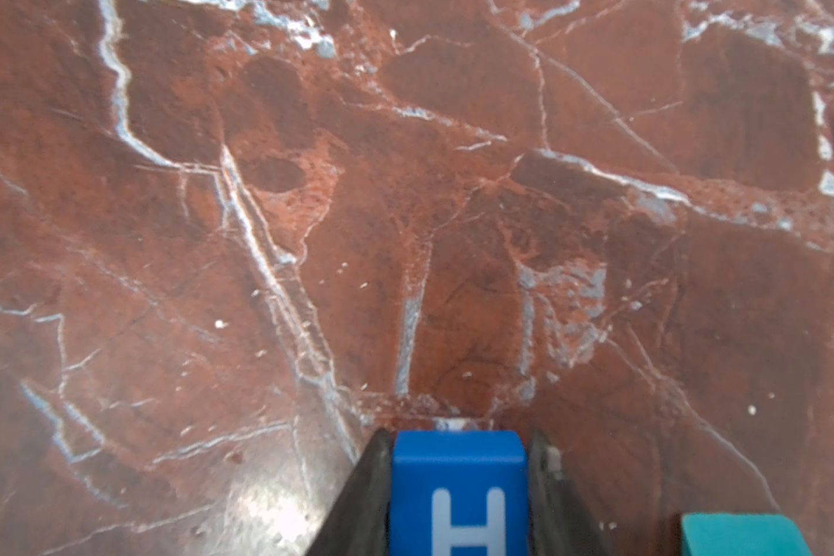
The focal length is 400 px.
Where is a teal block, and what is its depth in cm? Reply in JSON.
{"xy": [726, 541], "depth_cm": 9.6}
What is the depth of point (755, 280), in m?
0.107
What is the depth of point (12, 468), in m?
0.096
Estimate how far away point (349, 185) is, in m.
0.105
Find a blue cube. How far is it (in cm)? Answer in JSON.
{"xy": [458, 475], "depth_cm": 8.0}
